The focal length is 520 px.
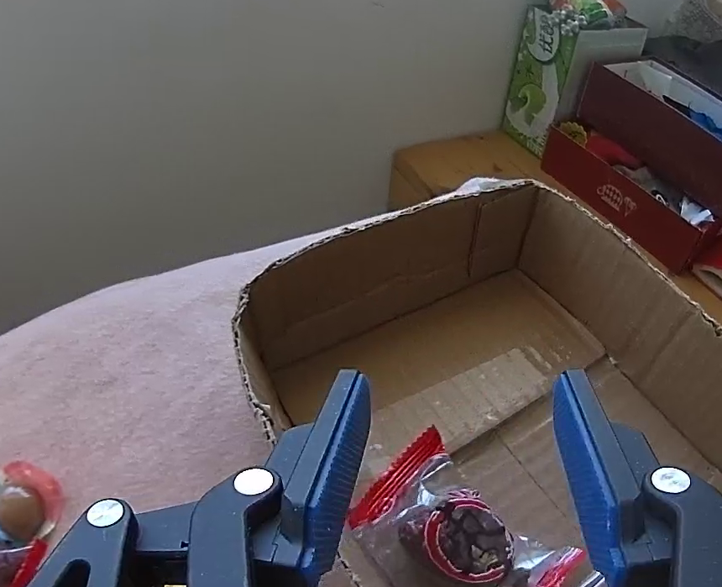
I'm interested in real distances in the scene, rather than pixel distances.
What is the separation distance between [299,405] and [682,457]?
0.593ft

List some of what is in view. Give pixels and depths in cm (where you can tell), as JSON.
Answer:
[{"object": "small clear pack", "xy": [2, 515]}, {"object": "shallow open cardboard box", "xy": [674, 314], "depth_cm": 19.9}]

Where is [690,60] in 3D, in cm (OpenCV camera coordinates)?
(60.2, -43.7, 74.8)

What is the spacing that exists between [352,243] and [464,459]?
10.5cm

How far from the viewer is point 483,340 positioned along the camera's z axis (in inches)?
9.94

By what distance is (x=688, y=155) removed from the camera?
590 mm

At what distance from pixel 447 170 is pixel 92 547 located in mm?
771

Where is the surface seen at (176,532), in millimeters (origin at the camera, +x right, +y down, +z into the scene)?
(-32, 39, 76)

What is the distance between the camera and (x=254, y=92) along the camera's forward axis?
0.632m

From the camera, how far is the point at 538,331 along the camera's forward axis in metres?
0.253

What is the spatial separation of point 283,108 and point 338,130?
10.1 cm

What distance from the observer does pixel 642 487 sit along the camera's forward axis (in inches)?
2.82

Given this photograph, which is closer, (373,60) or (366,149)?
(373,60)

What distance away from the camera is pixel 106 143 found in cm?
57.7

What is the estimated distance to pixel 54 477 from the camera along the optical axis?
0.198 m

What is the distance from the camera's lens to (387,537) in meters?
0.169

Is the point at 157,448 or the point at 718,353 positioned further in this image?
the point at 157,448

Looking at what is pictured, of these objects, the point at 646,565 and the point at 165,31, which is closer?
the point at 646,565
